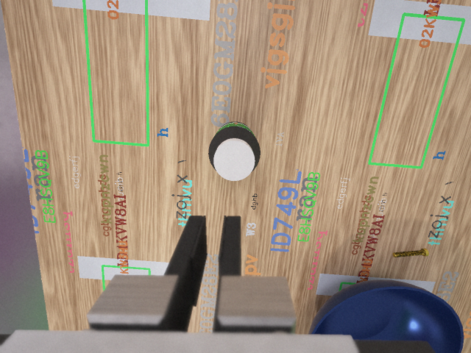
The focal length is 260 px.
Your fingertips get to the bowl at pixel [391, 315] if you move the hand 21 cm right, 22 cm down and 18 cm forward.
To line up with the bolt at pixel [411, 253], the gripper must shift right.
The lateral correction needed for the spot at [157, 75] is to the left.
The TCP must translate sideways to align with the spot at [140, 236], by 11 cm left.
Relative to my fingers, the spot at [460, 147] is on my right.
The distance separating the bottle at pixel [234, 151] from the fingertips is 9 cm.
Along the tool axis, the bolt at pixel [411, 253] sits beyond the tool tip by 18 cm.
